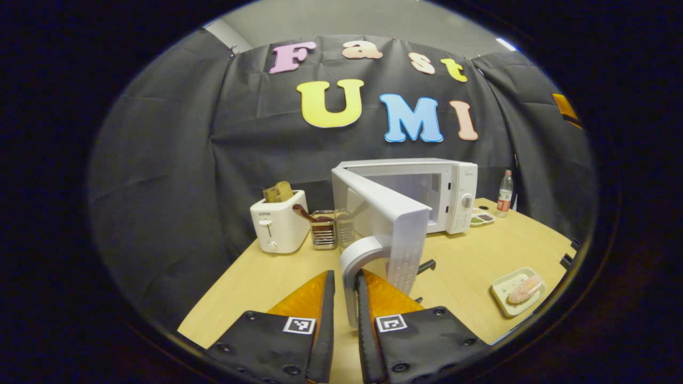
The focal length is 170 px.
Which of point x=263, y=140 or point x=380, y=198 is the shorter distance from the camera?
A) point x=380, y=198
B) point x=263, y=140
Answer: A
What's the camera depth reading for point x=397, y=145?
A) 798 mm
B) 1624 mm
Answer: A
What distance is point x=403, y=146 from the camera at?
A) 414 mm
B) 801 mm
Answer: B
